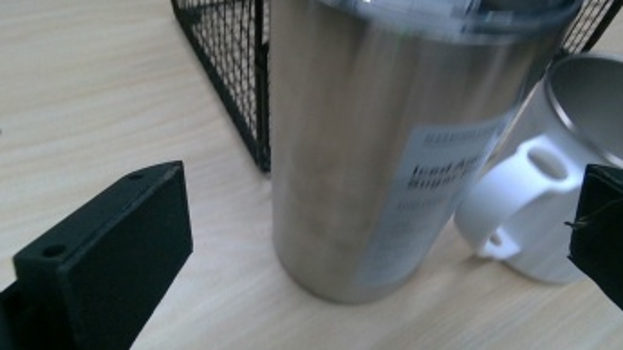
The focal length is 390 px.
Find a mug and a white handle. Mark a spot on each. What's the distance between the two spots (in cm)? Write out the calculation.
Mug: pixel (611, 114), depth ~ 19.8 cm
White handle: pixel (537, 172), depth ~ 15.6 cm
Gap across the image ~ 6.5 cm
Depth gap = 19.8 - 15.6 = 4.2 cm
Straight-line distance = sqrt(gap across the image**2 + depth gap**2) = sqrt(6.5**2 + 4.2**2) = 7.7 cm
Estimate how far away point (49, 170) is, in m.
0.23
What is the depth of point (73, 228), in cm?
6.2
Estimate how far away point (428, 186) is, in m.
0.13
